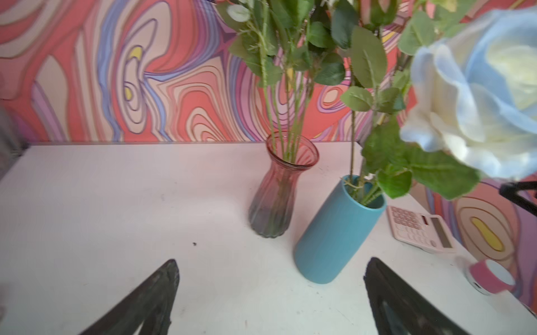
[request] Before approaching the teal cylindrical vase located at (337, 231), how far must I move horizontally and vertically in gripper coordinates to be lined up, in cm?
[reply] 10.8 right, 13.7 down
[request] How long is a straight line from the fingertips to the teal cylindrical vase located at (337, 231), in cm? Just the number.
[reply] 23.7
